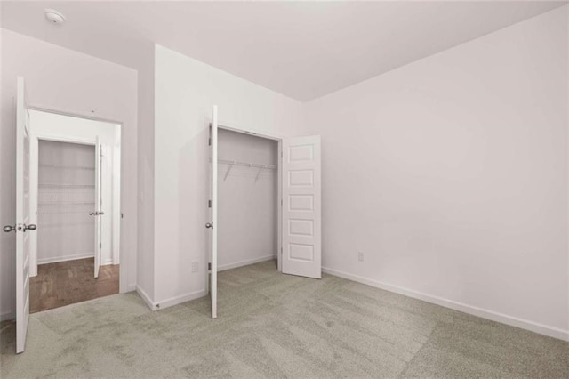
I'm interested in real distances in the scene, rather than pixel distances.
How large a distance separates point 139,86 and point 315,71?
231 cm

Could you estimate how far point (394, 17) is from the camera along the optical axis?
2.33m

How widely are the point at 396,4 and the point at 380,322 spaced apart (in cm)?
290

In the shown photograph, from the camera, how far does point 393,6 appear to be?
2197mm

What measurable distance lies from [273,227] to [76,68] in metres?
3.64

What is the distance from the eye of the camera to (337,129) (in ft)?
13.0

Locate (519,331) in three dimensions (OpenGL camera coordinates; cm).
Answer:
(217, -131, -233)

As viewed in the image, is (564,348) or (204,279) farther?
(204,279)

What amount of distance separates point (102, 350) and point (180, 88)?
2.65 m

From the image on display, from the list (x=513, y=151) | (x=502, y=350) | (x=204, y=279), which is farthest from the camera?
(x=204, y=279)

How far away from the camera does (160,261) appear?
278 cm

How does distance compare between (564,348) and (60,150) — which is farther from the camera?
(60,150)

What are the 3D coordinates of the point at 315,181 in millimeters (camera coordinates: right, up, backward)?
(463, 128, -3818)

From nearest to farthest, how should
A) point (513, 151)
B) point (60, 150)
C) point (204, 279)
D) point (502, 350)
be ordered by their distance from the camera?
point (502, 350) < point (513, 151) < point (204, 279) < point (60, 150)

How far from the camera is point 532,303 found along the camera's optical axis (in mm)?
2334

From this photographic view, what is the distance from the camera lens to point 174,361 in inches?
74.0

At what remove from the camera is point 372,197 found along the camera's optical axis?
351 cm

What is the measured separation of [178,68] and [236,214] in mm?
2391

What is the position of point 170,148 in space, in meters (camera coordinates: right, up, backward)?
(-1.30, 0.47, -2.89)

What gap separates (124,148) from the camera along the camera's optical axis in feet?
10.6

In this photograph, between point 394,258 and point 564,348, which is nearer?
point 564,348

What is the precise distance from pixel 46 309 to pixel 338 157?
4.03 m

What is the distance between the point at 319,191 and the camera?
3787 millimetres
